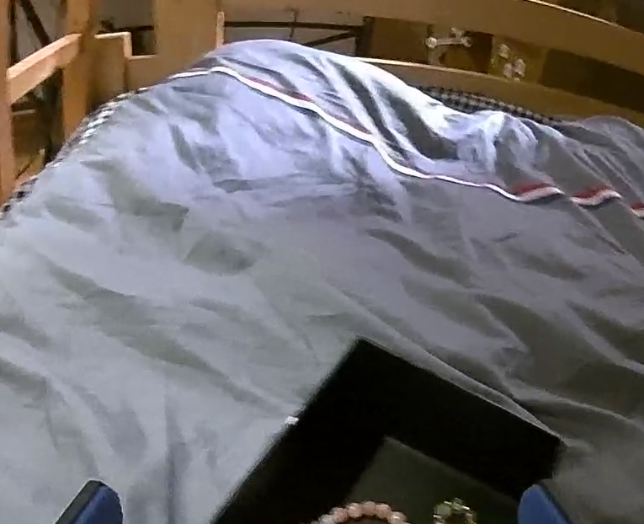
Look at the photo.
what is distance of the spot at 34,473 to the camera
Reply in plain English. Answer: The depth at the spot at 34,473 is 8.5 inches.
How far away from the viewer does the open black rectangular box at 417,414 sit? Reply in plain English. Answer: The distance from the camera to the open black rectangular box at 417,414 is 10.4 inches.
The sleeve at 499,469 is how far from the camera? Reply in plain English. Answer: No sleeve in view, so I can't say.
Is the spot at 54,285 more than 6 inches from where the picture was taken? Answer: yes
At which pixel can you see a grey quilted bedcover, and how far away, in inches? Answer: 245,245, 14.2 inches
